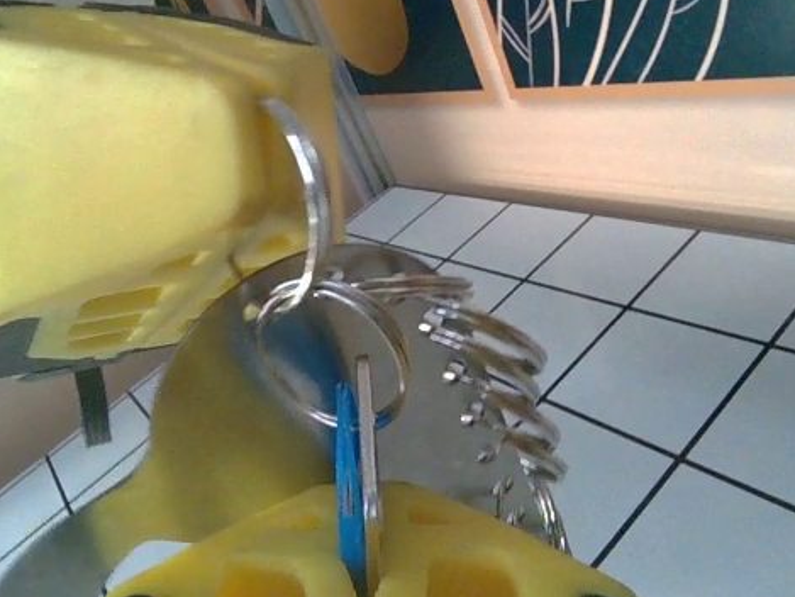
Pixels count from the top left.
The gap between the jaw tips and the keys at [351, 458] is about 2 centimeters.
